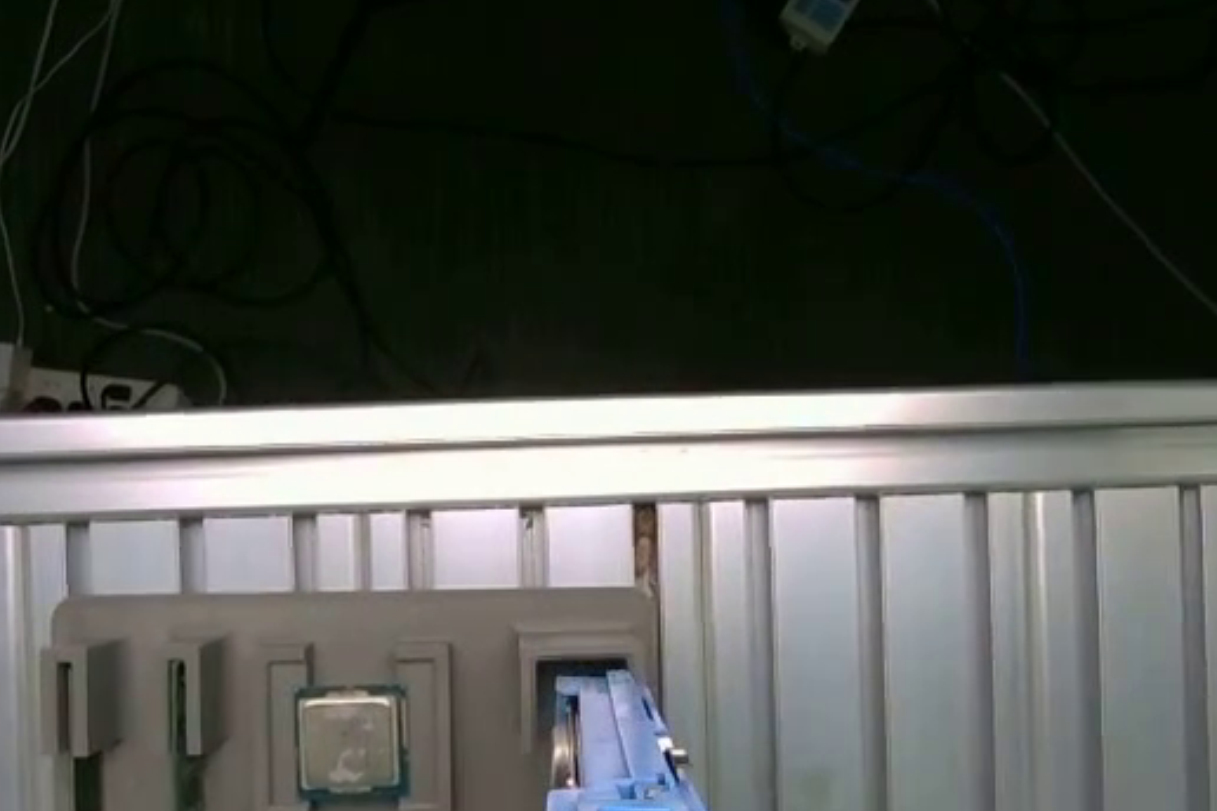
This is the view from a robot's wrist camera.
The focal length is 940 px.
What sign is the processor chip at pixel (352,743)'s horizontal offset from centre if leftward counts as positive, positive or negative?
positive

If the camera swivels sideways, in which direction, right or left, does the processor chip at pixel (352,743) get centred before it is lost?
left

